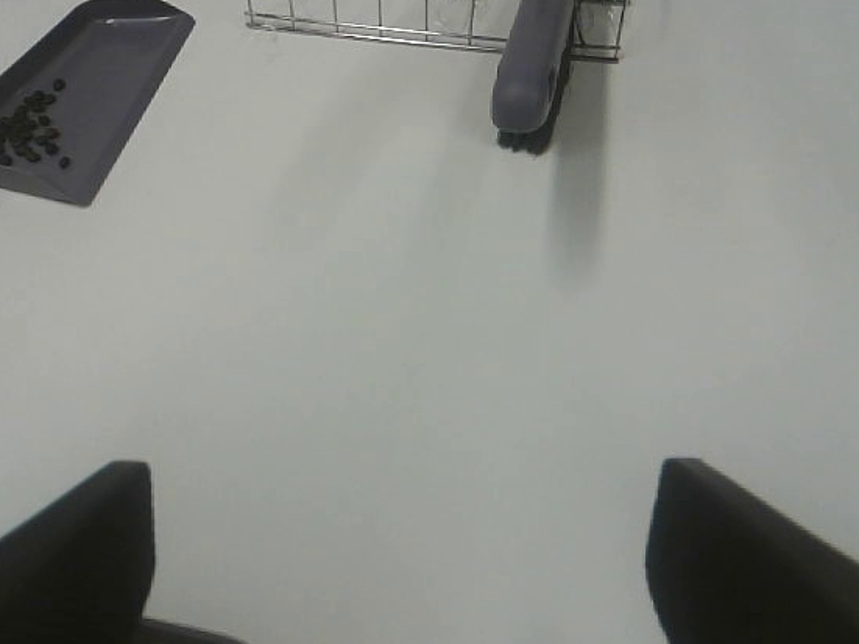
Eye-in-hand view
What movement along the gripper's own three axes takes its tips to the grey brush handle at (541, 30)?
1. left by 0.078 m, up by 0.064 m, forward by 0.320 m 2. right by 0.078 m, up by 0.064 m, forward by 0.320 m 3. right by 0.078 m, down by 0.064 m, forward by 0.320 m 4. left by 0.078 m, down by 0.064 m, forward by 0.320 m
2. right by 0.078 m, up by 0.064 m, forward by 0.320 m
